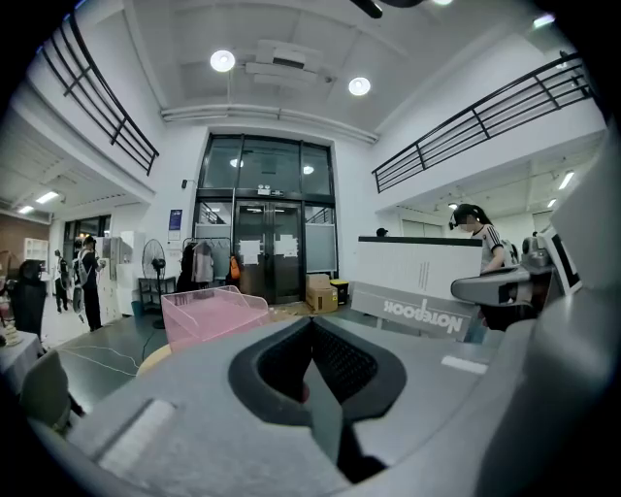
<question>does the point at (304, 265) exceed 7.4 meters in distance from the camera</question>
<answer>No.</answer>
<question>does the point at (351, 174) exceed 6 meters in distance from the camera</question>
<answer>No.</answer>
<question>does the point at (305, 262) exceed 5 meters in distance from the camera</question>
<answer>No.</answer>
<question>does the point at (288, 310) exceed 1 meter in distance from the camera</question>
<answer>Yes.</answer>
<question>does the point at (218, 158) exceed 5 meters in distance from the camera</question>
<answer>No.</answer>
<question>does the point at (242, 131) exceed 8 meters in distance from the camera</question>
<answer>No.</answer>
